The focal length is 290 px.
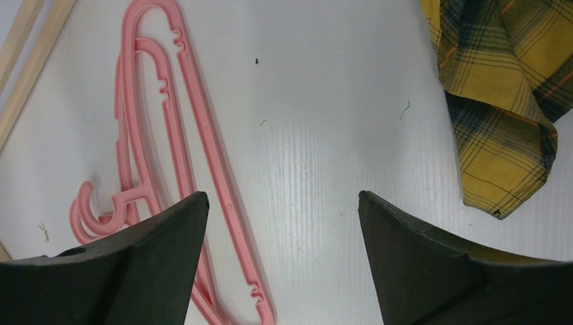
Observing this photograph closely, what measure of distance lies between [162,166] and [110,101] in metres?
0.110

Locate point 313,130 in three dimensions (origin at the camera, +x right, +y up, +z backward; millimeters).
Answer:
(28, 32, -284)

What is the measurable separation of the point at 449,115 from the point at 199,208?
0.216 metres

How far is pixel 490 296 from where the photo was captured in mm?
55

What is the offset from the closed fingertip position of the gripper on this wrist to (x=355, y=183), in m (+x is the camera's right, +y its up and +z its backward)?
(0.069, -0.002, -0.127)

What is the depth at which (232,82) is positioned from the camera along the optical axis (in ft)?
1.006

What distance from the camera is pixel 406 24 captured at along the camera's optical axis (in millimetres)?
244

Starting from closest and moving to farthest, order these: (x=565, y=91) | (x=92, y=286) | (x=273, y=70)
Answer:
1. (x=92, y=286)
2. (x=565, y=91)
3. (x=273, y=70)

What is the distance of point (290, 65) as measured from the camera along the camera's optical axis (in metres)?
0.283

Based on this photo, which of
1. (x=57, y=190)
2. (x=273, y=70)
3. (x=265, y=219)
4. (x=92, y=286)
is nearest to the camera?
(x=92, y=286)

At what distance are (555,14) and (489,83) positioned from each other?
5.7cm

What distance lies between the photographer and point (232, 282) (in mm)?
343

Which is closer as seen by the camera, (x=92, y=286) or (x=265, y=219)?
(x=92, y=286)

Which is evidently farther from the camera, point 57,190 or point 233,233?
point 57,190

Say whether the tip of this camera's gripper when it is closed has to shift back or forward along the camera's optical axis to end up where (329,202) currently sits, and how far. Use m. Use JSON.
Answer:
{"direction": "forward", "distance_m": 0.139}

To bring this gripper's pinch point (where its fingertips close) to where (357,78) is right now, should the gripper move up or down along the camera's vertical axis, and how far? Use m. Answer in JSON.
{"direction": "up", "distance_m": 0.094}

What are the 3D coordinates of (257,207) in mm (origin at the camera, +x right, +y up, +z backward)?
(-29, -47, -317)

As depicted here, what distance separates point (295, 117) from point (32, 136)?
1.340 ft

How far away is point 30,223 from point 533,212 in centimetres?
64.8

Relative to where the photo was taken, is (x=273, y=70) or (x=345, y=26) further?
(x=273, y=70)

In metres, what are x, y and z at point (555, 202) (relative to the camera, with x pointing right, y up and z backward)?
(0.211, -0.030, -0.226)

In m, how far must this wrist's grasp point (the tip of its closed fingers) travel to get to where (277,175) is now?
0.154

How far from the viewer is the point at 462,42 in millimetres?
225

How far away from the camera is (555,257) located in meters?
0.231

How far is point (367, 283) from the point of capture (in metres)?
0.287

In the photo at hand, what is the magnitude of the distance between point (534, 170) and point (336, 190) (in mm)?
152

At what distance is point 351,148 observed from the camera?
0.898ft
